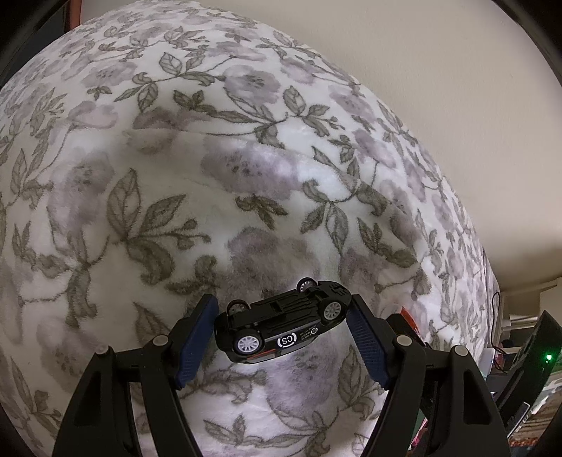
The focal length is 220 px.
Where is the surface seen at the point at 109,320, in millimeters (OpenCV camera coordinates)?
(-104, 47, 93)

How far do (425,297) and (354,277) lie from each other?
0.11 metres

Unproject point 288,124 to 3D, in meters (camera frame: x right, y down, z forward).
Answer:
(0.008, -0.108, 0.179)

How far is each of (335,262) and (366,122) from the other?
19.5 centimetres

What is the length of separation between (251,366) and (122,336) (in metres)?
0.08

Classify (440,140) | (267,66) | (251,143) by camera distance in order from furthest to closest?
(440,140) → (267,66) → (251,143)

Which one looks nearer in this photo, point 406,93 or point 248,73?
point 248,73

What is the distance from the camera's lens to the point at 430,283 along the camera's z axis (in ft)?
0.64

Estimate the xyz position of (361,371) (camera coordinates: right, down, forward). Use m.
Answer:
(0.069, 0.110, 0.150)

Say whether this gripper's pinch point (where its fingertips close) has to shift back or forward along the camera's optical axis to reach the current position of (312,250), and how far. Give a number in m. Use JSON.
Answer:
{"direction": "forward", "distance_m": 0.026}

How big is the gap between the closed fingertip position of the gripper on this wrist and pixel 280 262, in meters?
0.03

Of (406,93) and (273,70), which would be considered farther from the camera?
(406,93)

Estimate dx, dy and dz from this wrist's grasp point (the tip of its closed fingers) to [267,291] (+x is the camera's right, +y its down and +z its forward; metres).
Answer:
(-0.008, -0.002, 0.007)

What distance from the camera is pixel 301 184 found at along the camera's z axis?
162 mm

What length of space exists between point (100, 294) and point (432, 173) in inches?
16.80

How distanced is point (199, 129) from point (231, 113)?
34 millimetres

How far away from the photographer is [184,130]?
0.14 metres

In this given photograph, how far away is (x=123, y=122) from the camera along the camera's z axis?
0.12 metres

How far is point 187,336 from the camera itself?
7.6cm

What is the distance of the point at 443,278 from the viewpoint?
0.729 ft

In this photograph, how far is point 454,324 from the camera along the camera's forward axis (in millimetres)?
210

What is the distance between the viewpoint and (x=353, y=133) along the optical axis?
0.698 ft

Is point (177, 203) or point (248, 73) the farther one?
point (248, 73)

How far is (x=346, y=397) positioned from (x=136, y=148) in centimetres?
25.3

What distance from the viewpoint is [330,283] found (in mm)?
124

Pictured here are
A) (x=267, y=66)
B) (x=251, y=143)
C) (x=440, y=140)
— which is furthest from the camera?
(x=440, y=140)

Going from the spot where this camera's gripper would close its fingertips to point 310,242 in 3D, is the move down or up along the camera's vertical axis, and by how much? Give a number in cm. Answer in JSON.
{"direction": "up", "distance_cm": 3.4}
